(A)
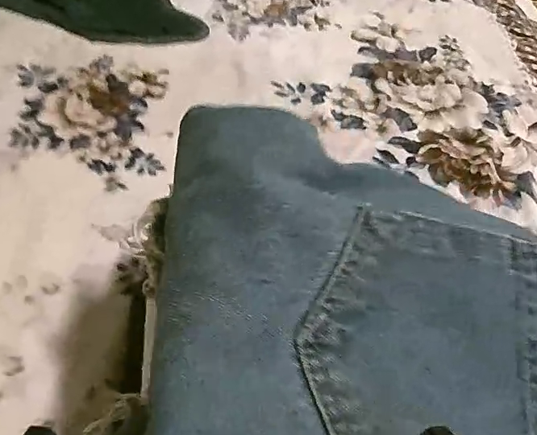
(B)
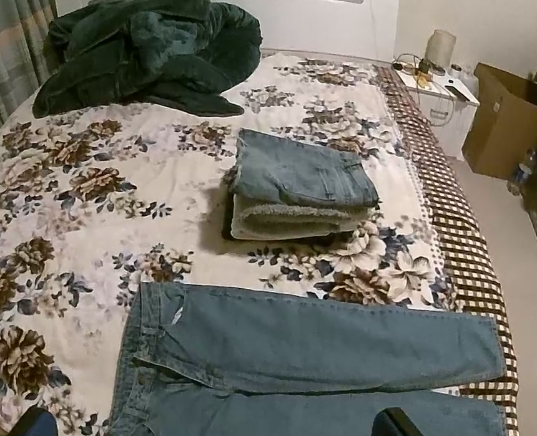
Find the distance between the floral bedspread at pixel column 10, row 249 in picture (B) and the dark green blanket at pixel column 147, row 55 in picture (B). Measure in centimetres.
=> 77.9
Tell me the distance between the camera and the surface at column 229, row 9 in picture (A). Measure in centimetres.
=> 69.2
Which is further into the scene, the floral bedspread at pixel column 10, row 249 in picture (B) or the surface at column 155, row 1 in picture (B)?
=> surface at column 155, row 1 in picture (B)
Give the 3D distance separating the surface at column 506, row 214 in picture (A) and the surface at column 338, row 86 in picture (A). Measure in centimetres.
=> 25.9
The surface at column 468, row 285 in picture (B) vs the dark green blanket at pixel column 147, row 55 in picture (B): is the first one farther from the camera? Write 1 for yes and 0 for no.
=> 0
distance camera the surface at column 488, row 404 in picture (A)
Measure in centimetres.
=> 19.1
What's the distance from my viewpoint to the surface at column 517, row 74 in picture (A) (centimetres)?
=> 75.4
